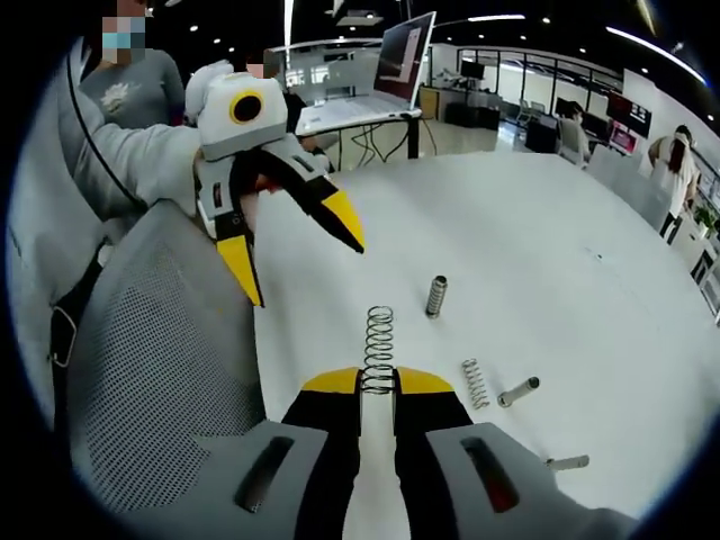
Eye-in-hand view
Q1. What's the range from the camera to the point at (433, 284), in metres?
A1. approx. 0.225 m

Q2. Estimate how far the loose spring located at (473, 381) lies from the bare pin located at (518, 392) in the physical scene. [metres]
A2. approx. 0.052 m

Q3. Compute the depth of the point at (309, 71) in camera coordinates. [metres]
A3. approx. 3.706 m

